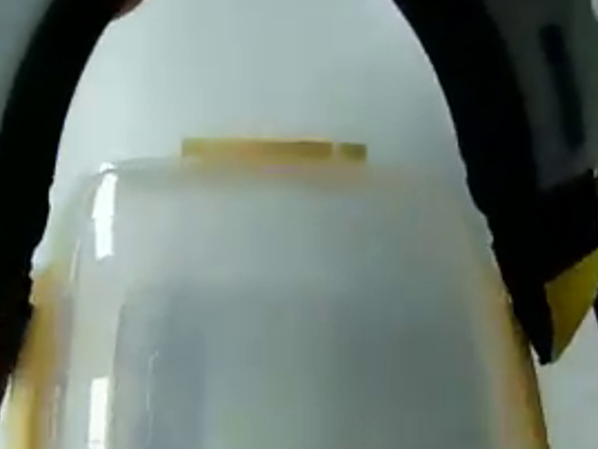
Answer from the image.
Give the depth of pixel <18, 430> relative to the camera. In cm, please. 9.1
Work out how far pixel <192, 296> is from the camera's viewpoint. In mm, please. 198
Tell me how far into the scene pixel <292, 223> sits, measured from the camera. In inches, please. 9.1
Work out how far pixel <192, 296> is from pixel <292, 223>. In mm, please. 62
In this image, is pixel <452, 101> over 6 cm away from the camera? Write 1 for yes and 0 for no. 1
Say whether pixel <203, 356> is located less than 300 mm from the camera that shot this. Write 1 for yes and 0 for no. 1
